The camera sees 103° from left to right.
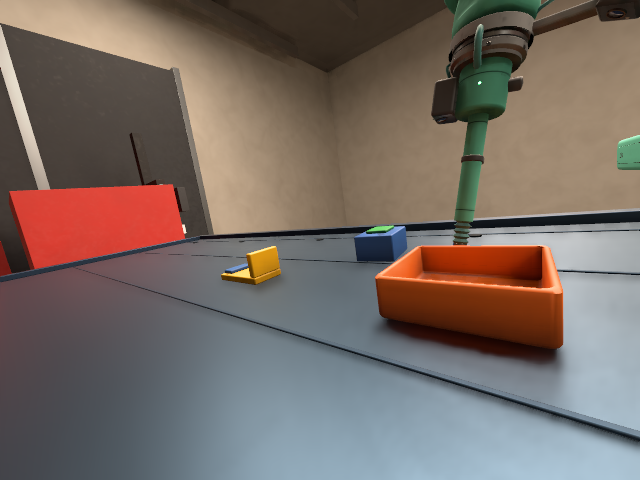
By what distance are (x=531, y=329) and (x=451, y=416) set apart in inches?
2.89

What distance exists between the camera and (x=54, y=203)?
1672mm

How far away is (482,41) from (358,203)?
6.935 metres

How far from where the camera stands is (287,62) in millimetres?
5672

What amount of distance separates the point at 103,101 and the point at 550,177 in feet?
21.987

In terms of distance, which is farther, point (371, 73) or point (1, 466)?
point (371, 73)

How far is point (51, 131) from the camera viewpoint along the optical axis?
243.1 centimetres

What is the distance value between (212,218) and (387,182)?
4250 millimetres

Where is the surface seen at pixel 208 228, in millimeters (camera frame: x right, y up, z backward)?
(-1574, 162, -3600)

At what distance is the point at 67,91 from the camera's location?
2521 millimetres

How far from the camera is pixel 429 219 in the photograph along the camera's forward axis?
19.620 ft

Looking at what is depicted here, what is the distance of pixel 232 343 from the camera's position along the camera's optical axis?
0.678ft

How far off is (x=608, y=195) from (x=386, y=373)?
20.431ft

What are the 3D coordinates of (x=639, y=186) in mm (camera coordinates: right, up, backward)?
(4956, 830, -3954)

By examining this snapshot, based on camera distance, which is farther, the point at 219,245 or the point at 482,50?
the point at 219,245

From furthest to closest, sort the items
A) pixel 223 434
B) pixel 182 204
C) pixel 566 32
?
pixel 566 32 > pixel 182 204 > pixel 223 434

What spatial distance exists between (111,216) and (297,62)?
5730 mm

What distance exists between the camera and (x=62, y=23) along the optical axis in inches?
114.56

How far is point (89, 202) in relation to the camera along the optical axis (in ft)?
5.924

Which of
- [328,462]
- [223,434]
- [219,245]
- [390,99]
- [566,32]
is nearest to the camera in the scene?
[328,462]

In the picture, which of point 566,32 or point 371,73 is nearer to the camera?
point 566,32

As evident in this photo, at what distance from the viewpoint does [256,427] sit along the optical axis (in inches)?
4.86

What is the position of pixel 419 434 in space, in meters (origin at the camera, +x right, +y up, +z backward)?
(0.042, -0.082, -0.108)
